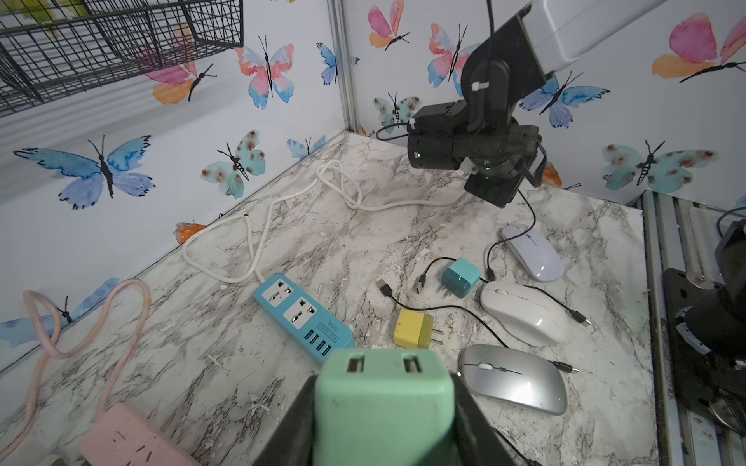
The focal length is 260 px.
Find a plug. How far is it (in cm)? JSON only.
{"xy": [413, 334], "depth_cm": 32.7}
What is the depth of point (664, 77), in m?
0.43
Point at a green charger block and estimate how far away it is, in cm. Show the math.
Pixel: (384, 408)
Endpoints: (314, 407), (454, 407)
Apparent size = 454 - 314 = 140 px
Physical size ≈ 3.9 cm
Depth = focal length · physical size / apparent size = 260 · 3.9 / 140 = 7.2 cm
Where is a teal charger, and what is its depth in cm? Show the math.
Pixel: (462, 275)
Endpoints: (449, 290), (471, 264)
Apparent size = √((471 - 449)² + (290 - 264)²) = 34 px
Physical size ≈ 5.0 cm
Depth = focal length · physical size / apparent size = 260 · 5.0 / 34 = 38.2 cm
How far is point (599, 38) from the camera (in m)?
0.19
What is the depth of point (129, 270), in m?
0.46
